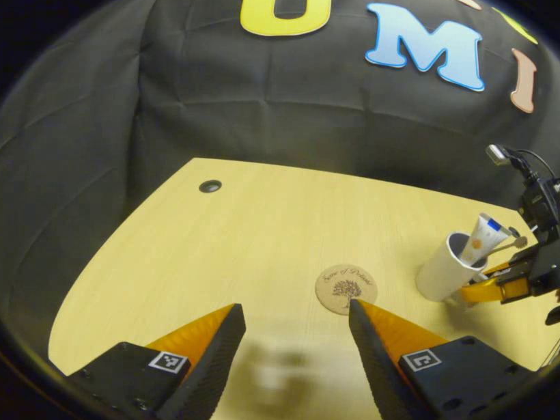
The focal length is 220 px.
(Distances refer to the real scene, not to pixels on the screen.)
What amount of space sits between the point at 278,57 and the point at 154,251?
2.409ft

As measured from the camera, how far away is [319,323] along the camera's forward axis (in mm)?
262

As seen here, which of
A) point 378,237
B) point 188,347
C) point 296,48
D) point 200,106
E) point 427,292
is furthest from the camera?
point 200,106

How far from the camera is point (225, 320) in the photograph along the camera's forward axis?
0.394ft

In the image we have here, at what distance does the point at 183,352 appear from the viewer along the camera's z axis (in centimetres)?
7.8

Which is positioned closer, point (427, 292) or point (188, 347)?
point (188, 347)

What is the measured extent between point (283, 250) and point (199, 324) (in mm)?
273

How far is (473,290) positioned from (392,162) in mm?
619

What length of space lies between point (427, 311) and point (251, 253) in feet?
1.072

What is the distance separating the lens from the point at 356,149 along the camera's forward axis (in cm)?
71.4

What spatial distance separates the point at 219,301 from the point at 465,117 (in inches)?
36.58

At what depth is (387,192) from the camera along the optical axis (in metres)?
0.554

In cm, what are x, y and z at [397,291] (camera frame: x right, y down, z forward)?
(18.9, 15.4, 29.5)

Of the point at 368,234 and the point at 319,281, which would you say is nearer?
the point at 319,281

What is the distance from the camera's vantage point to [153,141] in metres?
0.820

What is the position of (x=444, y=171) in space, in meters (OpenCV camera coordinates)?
(0.626, -0.170, 0.645)

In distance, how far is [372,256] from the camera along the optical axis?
365 millimetres

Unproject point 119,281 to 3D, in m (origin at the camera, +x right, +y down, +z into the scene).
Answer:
(-0.293, 0.142, 0.292)

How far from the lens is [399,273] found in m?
0.328

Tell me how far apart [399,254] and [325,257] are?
0.153m

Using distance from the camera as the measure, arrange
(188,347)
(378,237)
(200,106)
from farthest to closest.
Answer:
(200,106) → (378,237) → (188,347)

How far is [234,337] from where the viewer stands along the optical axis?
0.393 feet
